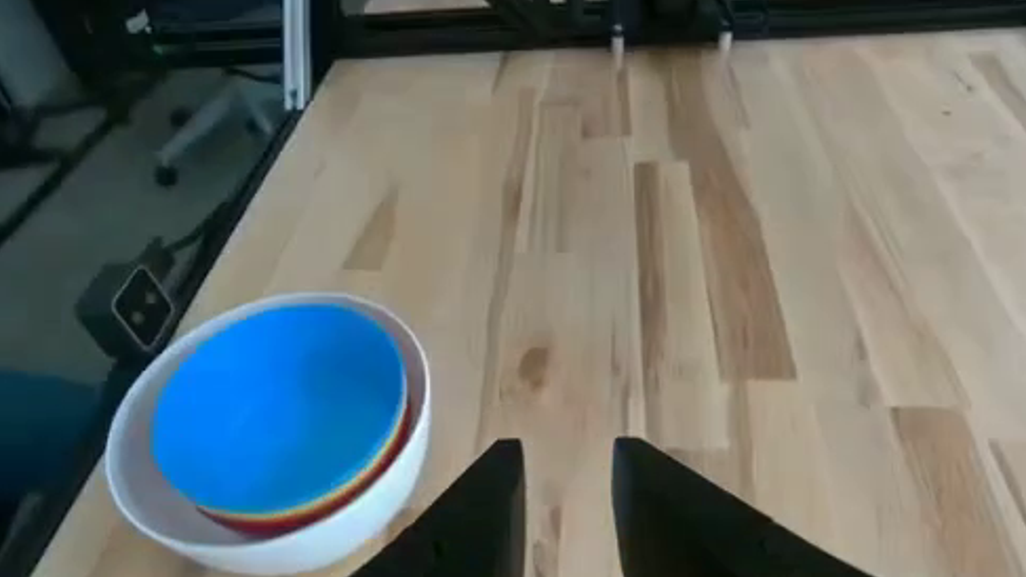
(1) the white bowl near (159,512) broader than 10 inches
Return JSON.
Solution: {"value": false}
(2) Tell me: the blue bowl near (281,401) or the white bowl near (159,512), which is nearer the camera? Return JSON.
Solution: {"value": "white bowl"}
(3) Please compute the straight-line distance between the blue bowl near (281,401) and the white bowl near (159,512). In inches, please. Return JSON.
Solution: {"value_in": 4}
